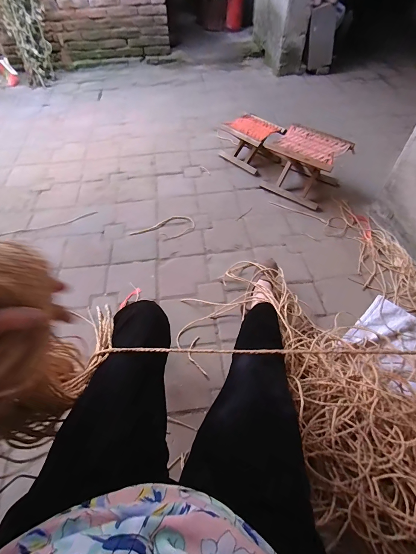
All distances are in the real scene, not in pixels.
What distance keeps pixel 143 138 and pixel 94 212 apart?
2.543 ft

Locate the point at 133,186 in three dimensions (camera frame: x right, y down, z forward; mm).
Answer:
(-405, -491, 1532)

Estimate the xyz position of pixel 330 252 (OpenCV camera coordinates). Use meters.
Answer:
(0.535, -0.108, 1.238)

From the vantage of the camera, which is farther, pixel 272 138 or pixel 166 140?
pixel 166 140

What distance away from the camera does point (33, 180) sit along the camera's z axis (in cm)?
158.3

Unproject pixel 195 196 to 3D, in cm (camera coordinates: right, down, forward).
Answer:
(-6.3, -41.6, 146.5)

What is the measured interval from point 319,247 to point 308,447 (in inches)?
32.70

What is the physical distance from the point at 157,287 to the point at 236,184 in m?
0.770

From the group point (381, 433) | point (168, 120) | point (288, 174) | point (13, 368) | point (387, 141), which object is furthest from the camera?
point (168, 120)

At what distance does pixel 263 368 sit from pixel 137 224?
100.1 centimetres

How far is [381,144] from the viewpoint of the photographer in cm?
167.2

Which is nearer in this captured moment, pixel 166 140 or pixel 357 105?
pixel 166 140

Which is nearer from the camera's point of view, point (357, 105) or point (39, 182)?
point (39, 182)

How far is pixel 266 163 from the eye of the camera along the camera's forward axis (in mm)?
1701

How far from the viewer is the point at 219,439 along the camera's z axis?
45.7cm

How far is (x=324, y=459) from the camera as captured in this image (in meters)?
0.693

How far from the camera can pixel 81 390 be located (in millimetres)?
451

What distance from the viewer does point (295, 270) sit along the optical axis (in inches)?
45.81

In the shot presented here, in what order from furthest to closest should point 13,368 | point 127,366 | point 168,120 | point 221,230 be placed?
1. point 168,120
2. point 221,230
3. point 127,366
4. point 13,368

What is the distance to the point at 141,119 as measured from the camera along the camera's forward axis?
201.7cm

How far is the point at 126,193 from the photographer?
1499mm

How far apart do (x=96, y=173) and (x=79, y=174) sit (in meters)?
0.098

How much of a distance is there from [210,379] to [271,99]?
2.212m
